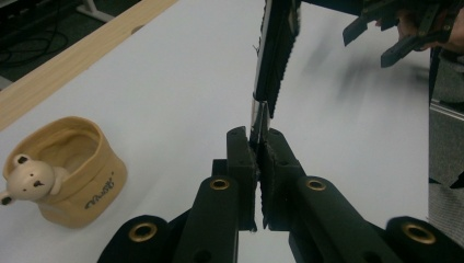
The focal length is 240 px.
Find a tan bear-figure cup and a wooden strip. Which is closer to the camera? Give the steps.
Tan bear-figure cup: at (68, 145), depth ≈ 24.0 cm
Wooden strip: at (31, 90), depth ≈ 37.0 cm
Compare the depths: 24.0 < 37.0
Answer: tan bear-figure cup
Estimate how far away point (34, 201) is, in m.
0.170
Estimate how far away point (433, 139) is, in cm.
115.0
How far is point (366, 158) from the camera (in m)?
0.305
